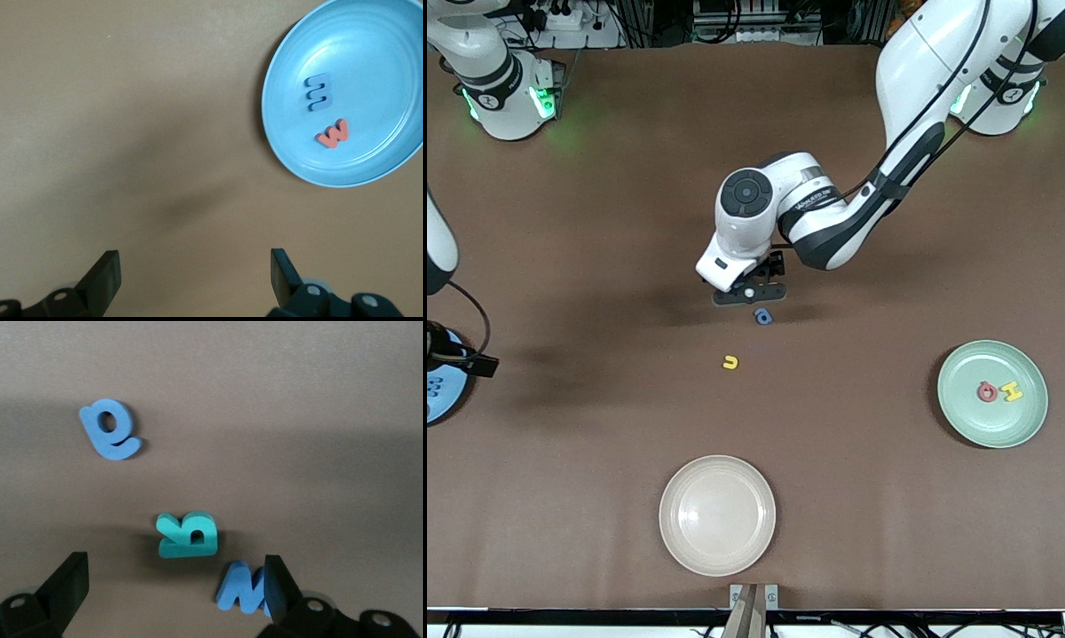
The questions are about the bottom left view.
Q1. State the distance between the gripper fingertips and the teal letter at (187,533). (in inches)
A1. about 0.8 inches

